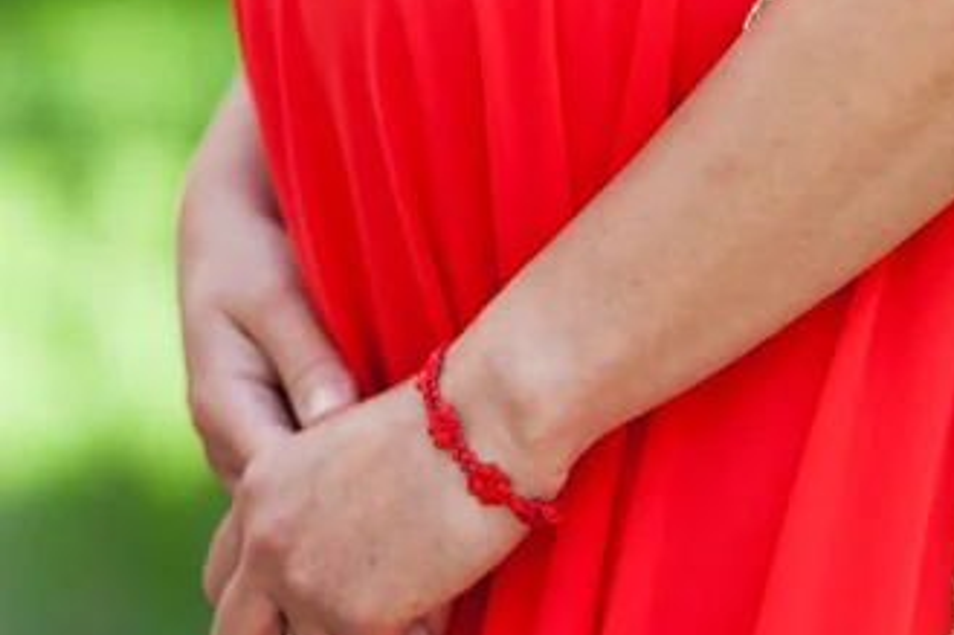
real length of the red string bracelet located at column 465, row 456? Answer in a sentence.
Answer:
The estimated length of the red string bracelet located at column 465, row 456 is 2.3 inches.
